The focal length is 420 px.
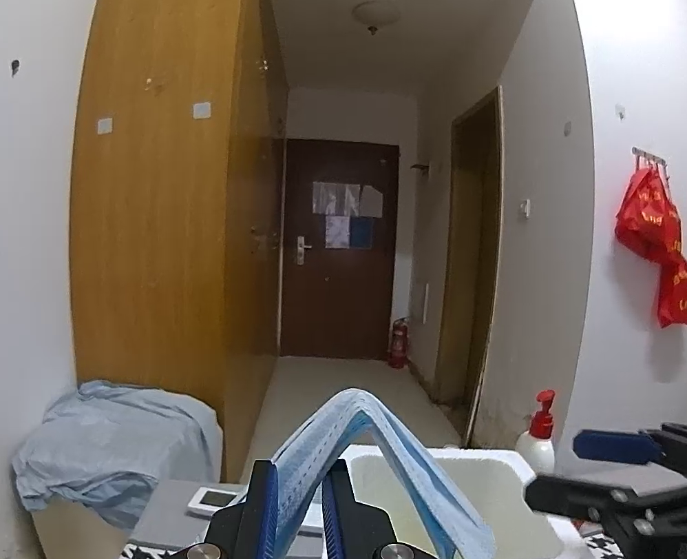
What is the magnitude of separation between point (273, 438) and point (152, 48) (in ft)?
6.582

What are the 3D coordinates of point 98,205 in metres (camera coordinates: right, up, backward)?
(-0.836, 0.293, -1.289)

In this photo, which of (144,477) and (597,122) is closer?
(144,477)

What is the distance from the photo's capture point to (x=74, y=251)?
1.295 m

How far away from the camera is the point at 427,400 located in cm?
300.6

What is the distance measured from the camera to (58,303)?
1.216 meters

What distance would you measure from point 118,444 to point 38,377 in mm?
382

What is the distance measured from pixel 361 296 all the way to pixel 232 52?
2.896m

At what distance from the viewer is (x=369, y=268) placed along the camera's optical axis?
3954mm

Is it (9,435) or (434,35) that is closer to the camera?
(9,435)

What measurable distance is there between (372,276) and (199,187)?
2.760 metres

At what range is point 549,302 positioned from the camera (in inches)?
63.39

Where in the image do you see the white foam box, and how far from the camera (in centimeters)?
[500,460], 33.1 centimeters

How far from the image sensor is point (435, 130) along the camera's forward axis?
3304 mm

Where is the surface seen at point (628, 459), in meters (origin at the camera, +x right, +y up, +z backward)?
(0.175, -0.095, -0.194)

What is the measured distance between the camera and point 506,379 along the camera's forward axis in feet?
6.335

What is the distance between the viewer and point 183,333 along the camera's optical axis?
4.448ft

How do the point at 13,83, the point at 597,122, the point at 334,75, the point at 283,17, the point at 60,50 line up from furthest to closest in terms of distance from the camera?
the point at 334,75, the point at 283,17, the point at 597,122, the point at 60,50, the point at 13,83
